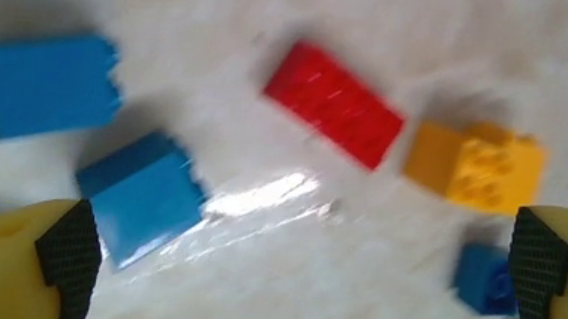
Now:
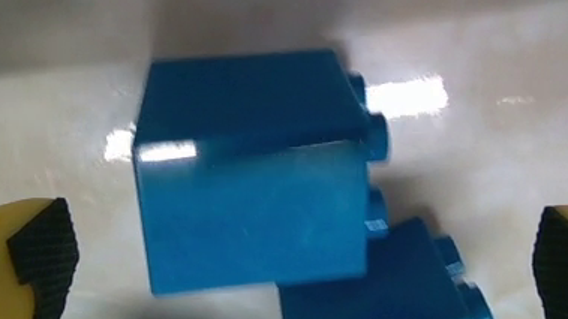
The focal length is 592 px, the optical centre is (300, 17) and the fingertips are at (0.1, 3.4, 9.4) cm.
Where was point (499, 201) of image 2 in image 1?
[205, 117]
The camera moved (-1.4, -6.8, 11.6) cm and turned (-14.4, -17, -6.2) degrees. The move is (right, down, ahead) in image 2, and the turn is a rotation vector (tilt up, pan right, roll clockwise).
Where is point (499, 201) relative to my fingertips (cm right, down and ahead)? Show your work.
In image 1: (205, 117)
Lens distortion: small
With the camera's turn undone = (205, 117) rotated by (14.4, 17, 6.2) degrees = (381, -35)
Shift in y = -35 - 201 = -236 px
Pixels from centre = -35 - 17 = -52 px
Depth = (focal length * move down - pixels from centre * move ahead) / shift = (592 * (-6.8) - (-52) * 11.6) / (-236) = (-4025.6 - (-603.2)) / (-236) = -3422.4 / (-236) = 14.5 cm
Right of the camera = (x - centre x) * depth / focal length = (499 - 300) * 14.5 / 592 = 4.9 cm
Down from the camera = (y - centre y) * depth / focal length = (201 - 17) * 14.5 / 592 = 4.5 cm
Offset = (right, down, depth) - fingertips = (4.9, 4.5, 14.5) - (0.1, 3.4, 9.4) = (4.8, 1.1, 5.1) cm
Between the fingers? no
